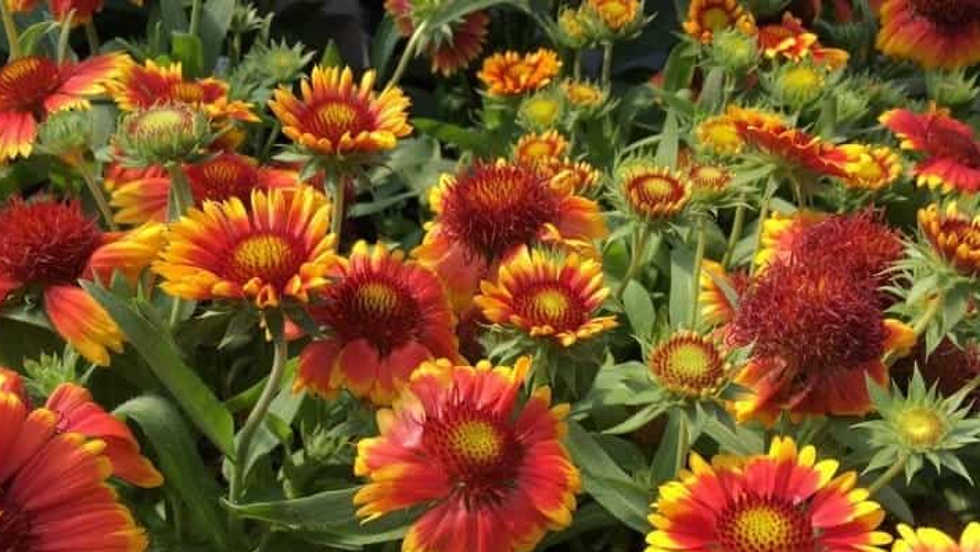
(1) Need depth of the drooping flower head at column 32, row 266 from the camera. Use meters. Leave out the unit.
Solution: 0.475
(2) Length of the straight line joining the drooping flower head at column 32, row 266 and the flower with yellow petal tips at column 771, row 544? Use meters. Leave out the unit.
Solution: 0.222
